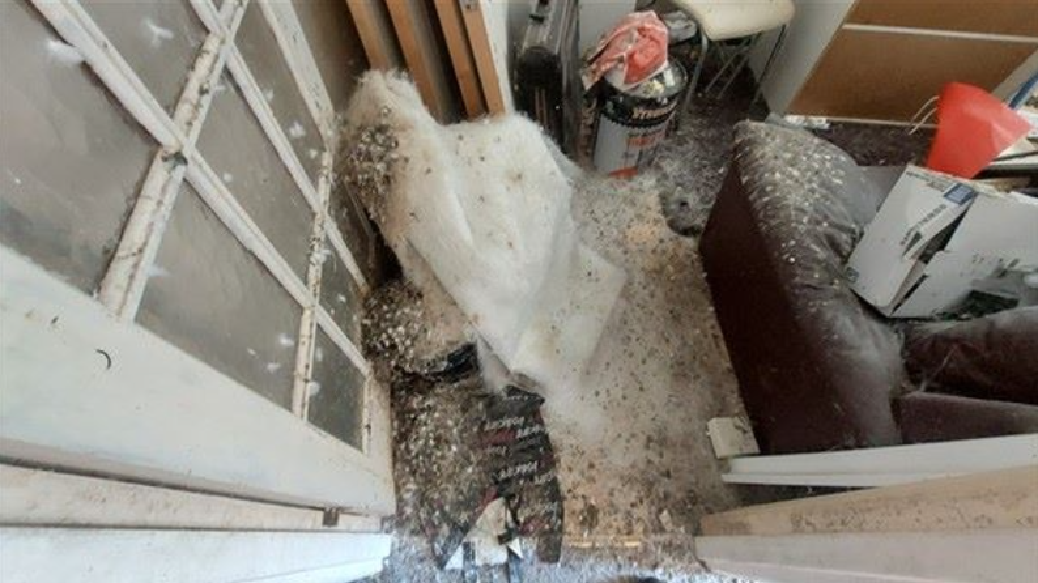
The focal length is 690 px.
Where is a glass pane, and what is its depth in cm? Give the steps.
Location: (221, 302)
Endpoints: (169, 224), (289, 407)
Apparent size = √((289 - 169)² + (407 - 224)²) = 219 px
Actual size ≈ 32.0 cm
Distance from the camera = focal length · actual size / apparent size = 690 · 32.0 / 219 = 100.8 cm
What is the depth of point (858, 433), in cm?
129.1
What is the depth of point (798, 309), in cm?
144.6
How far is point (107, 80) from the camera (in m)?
0.826
